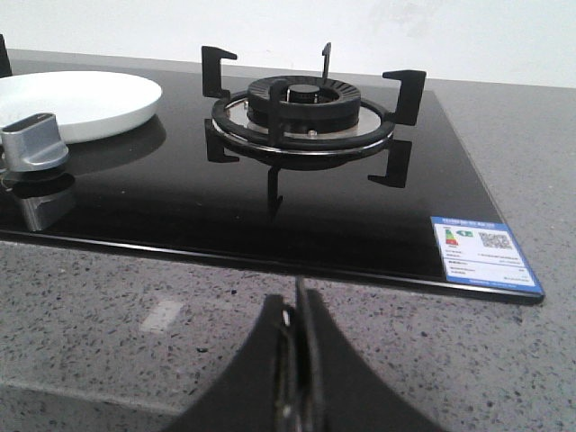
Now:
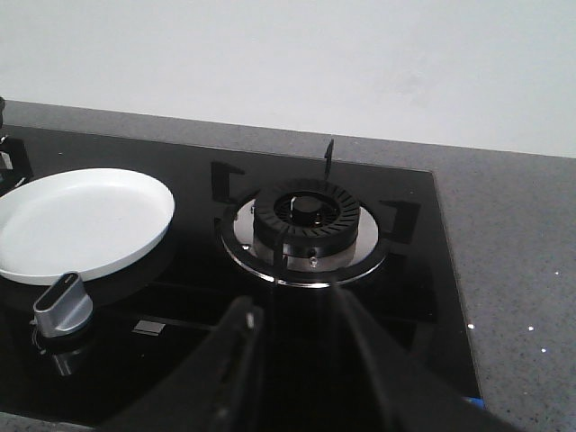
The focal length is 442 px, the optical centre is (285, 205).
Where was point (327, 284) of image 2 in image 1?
[329, 152]
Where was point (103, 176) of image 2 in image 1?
[87, 78]
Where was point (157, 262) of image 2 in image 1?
[143, 136]
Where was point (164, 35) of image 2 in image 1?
out of view
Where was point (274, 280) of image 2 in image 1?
[272, 149]
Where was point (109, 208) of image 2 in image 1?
[92, 101]
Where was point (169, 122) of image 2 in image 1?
[159, 60]
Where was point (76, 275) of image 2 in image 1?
[50, 115]
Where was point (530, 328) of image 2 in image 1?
[550, 186]
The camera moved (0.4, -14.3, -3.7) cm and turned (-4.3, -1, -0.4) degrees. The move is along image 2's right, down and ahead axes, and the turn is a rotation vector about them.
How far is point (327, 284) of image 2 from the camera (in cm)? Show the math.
In image 1: (329, 152)
Lens distortion: small
Without the rotation = (329, 152) rotated by (4.3, 1, 0.4) degrees = (338, 118)
Parallax in y = 118 - 284 = -166 px
Pixels from centre = 118 - 205 = -87 px
Depth = (focal length × move down - pixels from centre × move ahead) / parallax = (442 × (-14.3) - (-87) × (-3.7)) / (-166) = (-6320.6 - 321.9) / (-166) = -6642.5 / (-166) = 40.0 cm
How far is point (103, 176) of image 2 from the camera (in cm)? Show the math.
In image 1: (87, 78)
Lens distortion: small
Without the rotation = (87, 78) rotated by (4.3, 1, 0.4) degrees = (92, 41)
Parallax in y = 41 - 176 = -135 px
Pixels from centre = 41 - 205 = -164 px
Depth = (focal length × move down - pixels from centre × move ahead) / parallax = (442 × (-14.3) - (-164) × (-3.7)) / (-135) = (-6320.6 - 606.8) / (-135) = -6927.4 / (-135) = 51.3 cm
